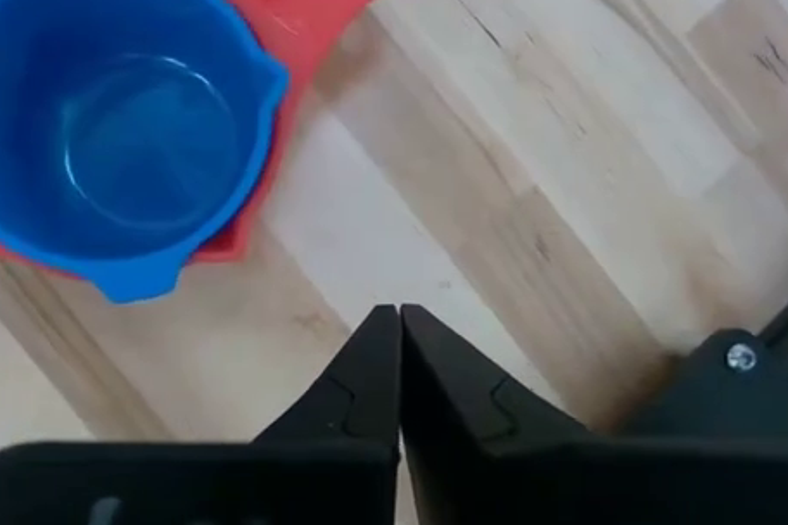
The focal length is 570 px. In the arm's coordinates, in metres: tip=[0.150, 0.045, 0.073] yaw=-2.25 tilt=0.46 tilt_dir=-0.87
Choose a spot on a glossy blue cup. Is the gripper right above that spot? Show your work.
Glossy blue cup: at (108, 92)
Spot straight below the gripper: (352, 310)
Error right in the image ≈ -0.079 m
Error up in the image ≈ 0.070 m
Image right, in the arm's axes = (cos(yaw), sin(yaw)) = (cos(-2.25), sin(-2.25)) = (-0.628, -0.778)
Image up, in the arm's axes = (-sin(yaw), cos(yaw)) = (0.778, -0.628)
Move = error right · image right + error up · image up = -0.079 · (-0.628, -0.778) + 0.070 · (0.778, -0.628) = (0.104, 0.018) m
Goal = tip + move = (0.150, 0.045) + (0.104, 0.018) = (0.254, 0.063) m
Distance to move = √(0.104² + 0.018²) = 0.106 m
Lined up (within 0.02 m)? 0.106 ≥ 0.02, so no
